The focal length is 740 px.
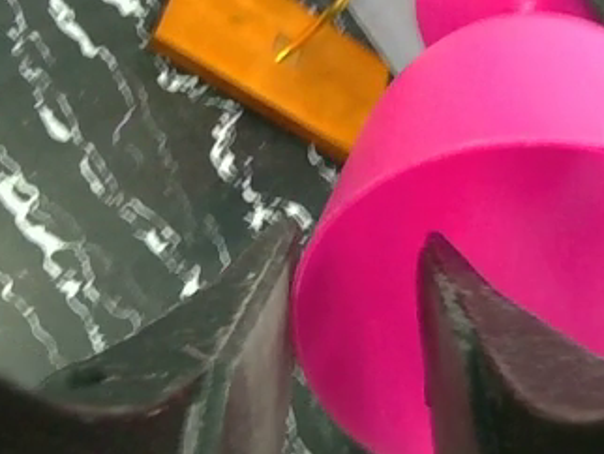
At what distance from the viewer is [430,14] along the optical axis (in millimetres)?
256

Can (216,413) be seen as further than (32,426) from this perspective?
Yes

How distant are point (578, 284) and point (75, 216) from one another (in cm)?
38.0

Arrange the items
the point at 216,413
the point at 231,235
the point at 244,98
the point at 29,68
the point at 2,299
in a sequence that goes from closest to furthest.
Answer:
1. the point at 216,413
2. the point at 2,299
3. the point at 29,68
4. the point at 231,235
5. the point at 244,98

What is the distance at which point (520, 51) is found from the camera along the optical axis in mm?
130

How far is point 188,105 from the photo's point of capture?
561 millimetres

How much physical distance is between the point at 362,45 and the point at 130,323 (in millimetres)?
373

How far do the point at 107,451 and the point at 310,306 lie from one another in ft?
0.296

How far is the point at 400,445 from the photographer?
14.8 centimetres

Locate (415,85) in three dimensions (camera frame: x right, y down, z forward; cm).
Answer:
(2.2, -2.7, 13.8)

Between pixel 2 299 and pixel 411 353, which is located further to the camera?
pixel 2 299

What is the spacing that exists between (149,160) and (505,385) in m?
0.476

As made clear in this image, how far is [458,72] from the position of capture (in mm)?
131

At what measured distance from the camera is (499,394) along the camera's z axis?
0.069m

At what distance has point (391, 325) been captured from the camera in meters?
0.152

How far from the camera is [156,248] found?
506 millimetres

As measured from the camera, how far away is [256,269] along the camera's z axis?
116mm

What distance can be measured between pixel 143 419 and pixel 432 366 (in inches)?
2.62

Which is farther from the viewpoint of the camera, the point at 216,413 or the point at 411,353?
the point at 411,353

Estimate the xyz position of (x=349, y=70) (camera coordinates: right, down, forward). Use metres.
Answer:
(0.043, -0.141, 0.653)

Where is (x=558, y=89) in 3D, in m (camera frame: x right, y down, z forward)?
(0.042, -0.022, 0.116)

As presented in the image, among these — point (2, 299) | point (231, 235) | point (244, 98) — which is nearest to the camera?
point (2, 299)

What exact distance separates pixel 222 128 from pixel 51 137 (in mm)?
132
